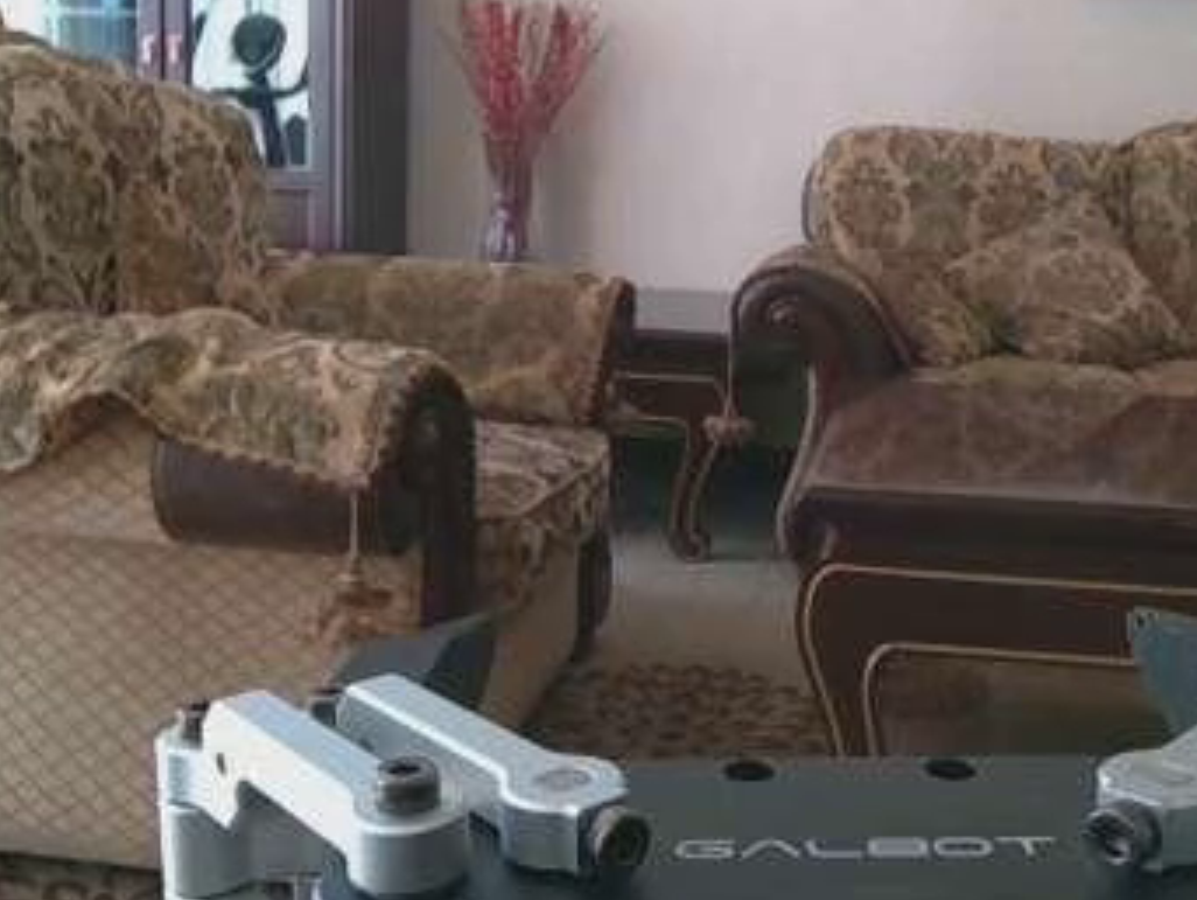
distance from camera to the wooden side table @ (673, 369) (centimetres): 297
